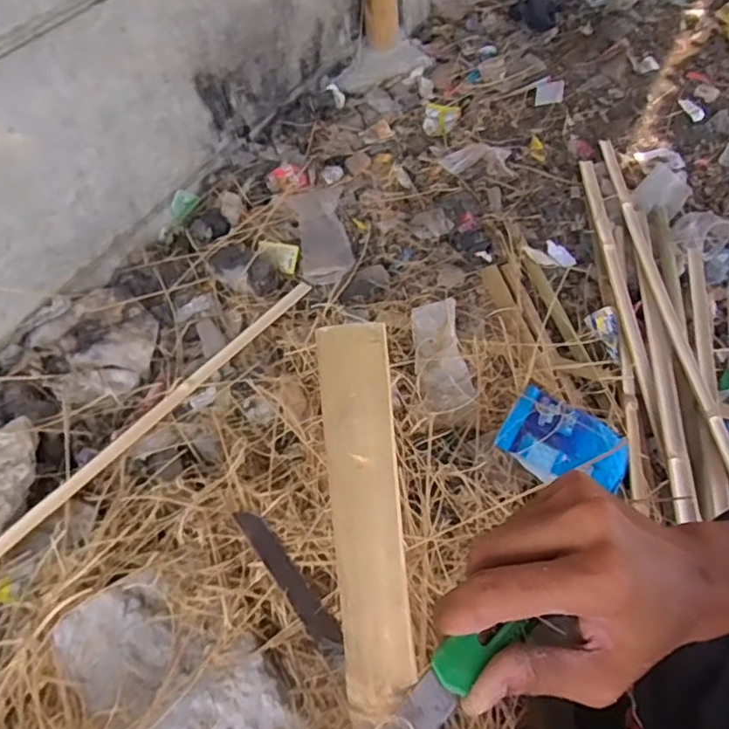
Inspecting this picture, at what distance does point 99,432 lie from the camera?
1080 millimetres

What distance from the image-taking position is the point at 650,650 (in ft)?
0.851

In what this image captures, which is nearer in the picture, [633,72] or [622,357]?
[622,357]

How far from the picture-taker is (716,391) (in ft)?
3.125

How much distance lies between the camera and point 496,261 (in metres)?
1.199

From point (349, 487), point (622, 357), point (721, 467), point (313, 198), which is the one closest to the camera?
point (349, 487)

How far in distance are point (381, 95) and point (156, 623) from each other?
130.7 cm

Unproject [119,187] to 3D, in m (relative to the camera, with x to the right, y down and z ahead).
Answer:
(-0.457, -0.338, 1.213)

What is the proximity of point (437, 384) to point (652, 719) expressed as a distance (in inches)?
22.28

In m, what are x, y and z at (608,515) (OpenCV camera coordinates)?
(0.108, 0.066, 0.257)

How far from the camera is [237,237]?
1.283m

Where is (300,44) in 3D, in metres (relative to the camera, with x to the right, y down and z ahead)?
(-0.146, -0.769, 1.473)

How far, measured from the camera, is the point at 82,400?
108.0cm

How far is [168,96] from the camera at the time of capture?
121.7 cm

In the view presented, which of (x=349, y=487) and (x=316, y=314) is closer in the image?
(x=349, y=487)

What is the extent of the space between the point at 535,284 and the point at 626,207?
29.4 cm

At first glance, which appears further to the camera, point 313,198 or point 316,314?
point 313,198

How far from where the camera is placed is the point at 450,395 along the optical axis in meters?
1.006

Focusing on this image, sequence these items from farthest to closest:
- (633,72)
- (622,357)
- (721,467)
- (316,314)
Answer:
(633,72) > (316,314) > (622,357) > (721,467)

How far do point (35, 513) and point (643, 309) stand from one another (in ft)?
3.432

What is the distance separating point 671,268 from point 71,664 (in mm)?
1152

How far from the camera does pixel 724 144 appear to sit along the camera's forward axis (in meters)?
1.275

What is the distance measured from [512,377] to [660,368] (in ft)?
0.832
